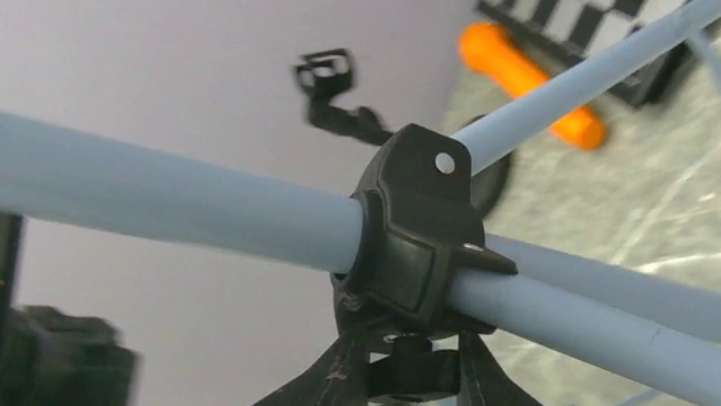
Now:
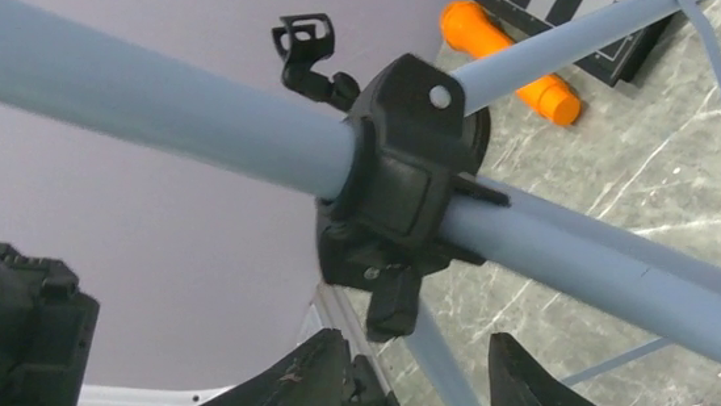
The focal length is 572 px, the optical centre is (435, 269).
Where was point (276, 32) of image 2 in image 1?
[296, 68]
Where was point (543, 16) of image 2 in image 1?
[562, 38]
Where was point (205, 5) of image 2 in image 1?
[228, 45]
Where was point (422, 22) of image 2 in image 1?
[444, 42]
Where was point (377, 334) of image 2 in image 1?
moved
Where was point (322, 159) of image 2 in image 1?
moved
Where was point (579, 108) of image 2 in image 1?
[603, 132]
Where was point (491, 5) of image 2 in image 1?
[510, 26]
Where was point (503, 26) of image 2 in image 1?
[523, 47]
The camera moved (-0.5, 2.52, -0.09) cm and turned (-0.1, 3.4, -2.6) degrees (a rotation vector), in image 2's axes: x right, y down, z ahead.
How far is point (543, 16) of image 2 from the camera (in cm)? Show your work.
Match in image 1: (562, 38)
Lens distortion: small
Corrected for the turn = (562, 38) rotated by (0.1, -3.4, 2.6) degrees = (537, 45)
Shift in y = 45 − 16 = 29 px
Pixels from centre = 45 − 269 = -224 px
Depth = (focal length × move down − pixels from centre × move ahead) / shift = (572 × 2.52 − (-224) × (-0.09)) / 29 = (1441.44 − 20.16) / 29 = 1421.28 / 29 = 49.0 cm
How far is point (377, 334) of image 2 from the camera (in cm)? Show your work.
Match in image 1: it moved, so can't triangulate
Depth by eye ≈ 13.9 cm
